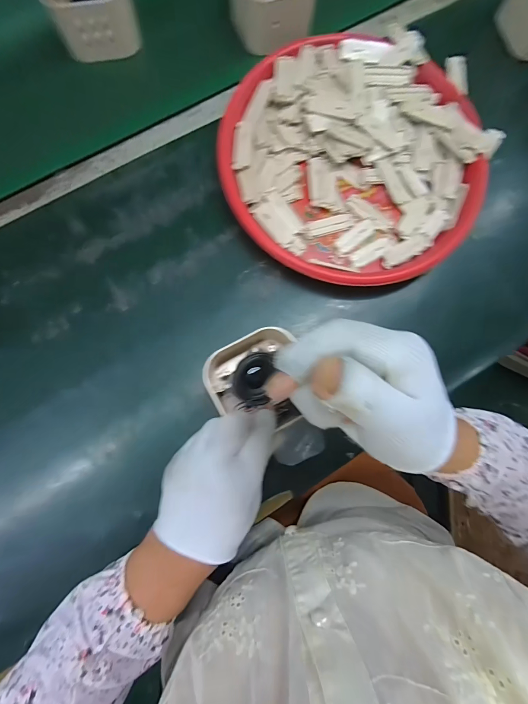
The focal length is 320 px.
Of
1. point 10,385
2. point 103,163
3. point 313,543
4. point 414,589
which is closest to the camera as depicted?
point 414,589

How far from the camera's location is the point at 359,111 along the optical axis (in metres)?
0.36

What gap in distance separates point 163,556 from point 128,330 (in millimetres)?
217

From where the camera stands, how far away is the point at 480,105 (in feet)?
1.43

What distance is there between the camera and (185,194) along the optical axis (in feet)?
1.17

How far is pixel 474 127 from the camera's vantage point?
35.6cm

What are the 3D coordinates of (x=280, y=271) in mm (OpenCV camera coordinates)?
(19, -92, 359)

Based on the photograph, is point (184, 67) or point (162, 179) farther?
point (184, 67)

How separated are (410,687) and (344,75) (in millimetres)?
531

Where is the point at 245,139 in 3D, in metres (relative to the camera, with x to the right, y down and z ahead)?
(-0.020, -0.234, 0.348)

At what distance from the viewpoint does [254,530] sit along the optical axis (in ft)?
1.23

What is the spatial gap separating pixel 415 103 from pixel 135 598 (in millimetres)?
561

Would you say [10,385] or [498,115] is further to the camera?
[498,115]

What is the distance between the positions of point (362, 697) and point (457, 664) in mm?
54

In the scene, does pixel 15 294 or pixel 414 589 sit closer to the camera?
pixel 414 589

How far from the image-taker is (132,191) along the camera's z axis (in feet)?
1.16

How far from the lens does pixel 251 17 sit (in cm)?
37.5

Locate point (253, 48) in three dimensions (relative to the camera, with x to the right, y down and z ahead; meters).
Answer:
(-0.013, -0.382, 0.398)

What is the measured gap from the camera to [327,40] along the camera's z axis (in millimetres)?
366

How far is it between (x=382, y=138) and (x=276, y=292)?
0.21 metres

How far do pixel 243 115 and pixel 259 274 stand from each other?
0.18m

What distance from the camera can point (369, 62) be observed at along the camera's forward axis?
14.32 inches

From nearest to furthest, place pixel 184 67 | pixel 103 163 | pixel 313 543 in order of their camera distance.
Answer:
pixel 313 543 → pixel 103 163 → pixel 184 67
